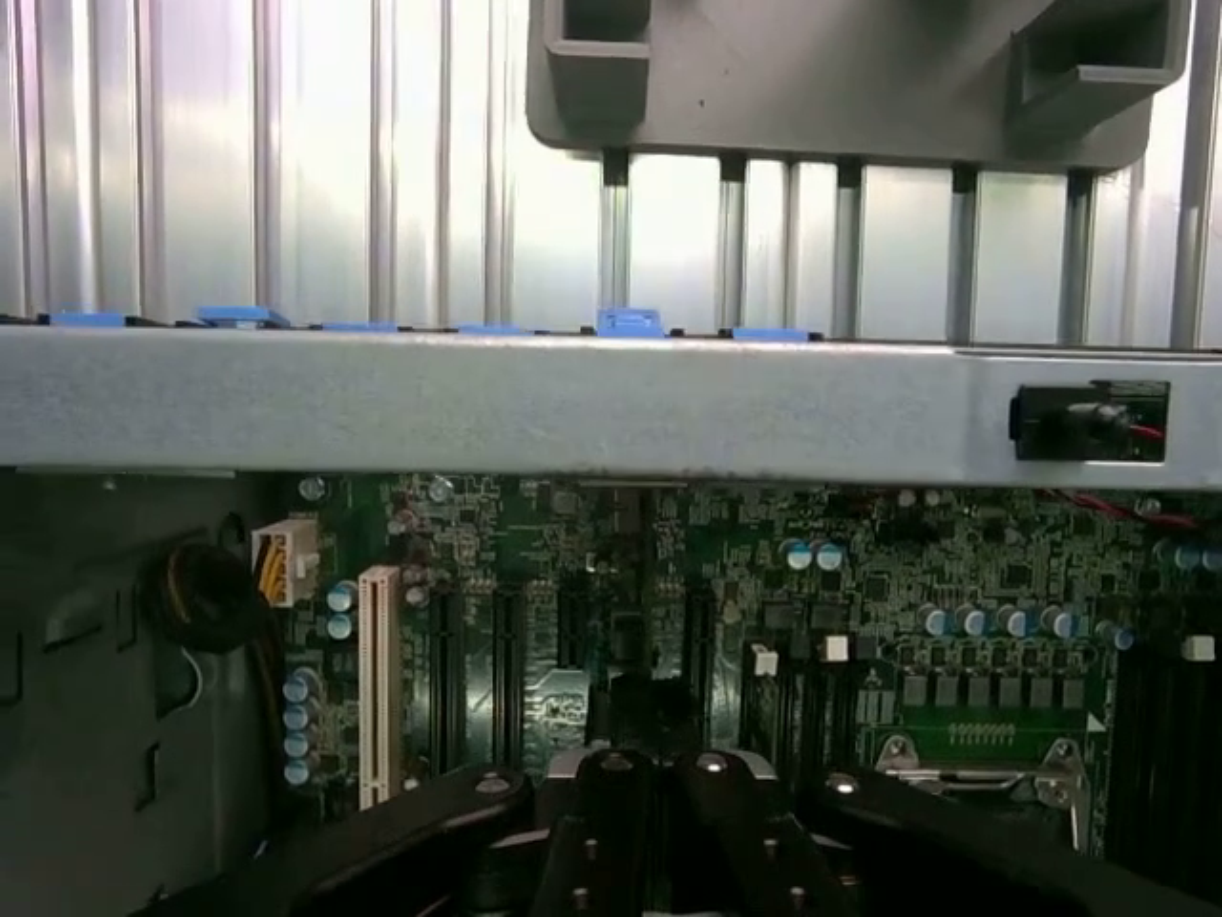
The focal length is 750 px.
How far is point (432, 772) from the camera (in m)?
0.245
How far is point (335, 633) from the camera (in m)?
0.238
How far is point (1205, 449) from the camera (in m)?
0.091
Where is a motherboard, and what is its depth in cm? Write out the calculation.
Position in the image: (930, 639)
Edge pixels: (288, 636), (1115, 673)
Apparent size = √((1115 - 288)² + (673 - 636)²) = 828 px
True size ≈ 27.2 cm
Depth = focal length × true size / apparent size = 750 × 27.2 / 828 = 24.6 cm
